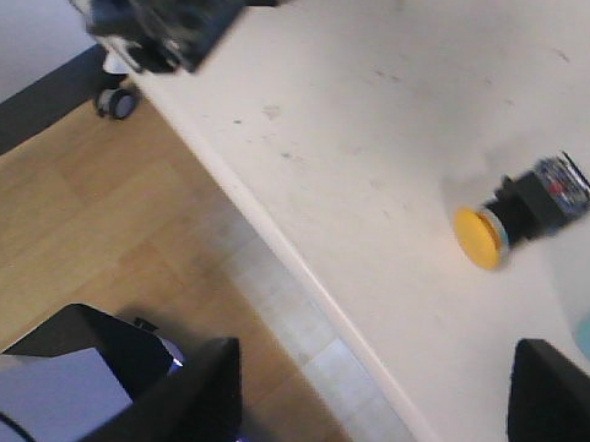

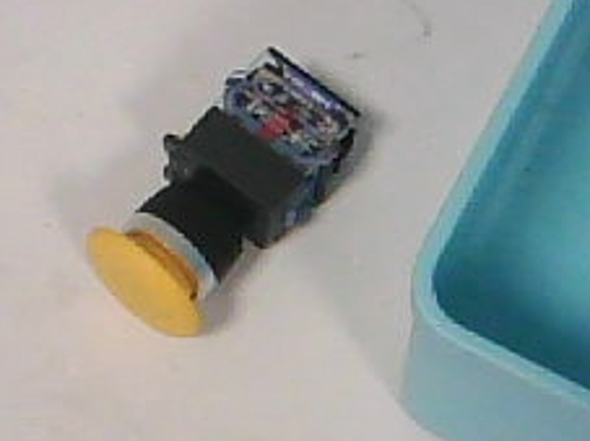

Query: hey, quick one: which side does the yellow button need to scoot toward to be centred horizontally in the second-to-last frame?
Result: left
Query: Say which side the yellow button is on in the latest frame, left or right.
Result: left
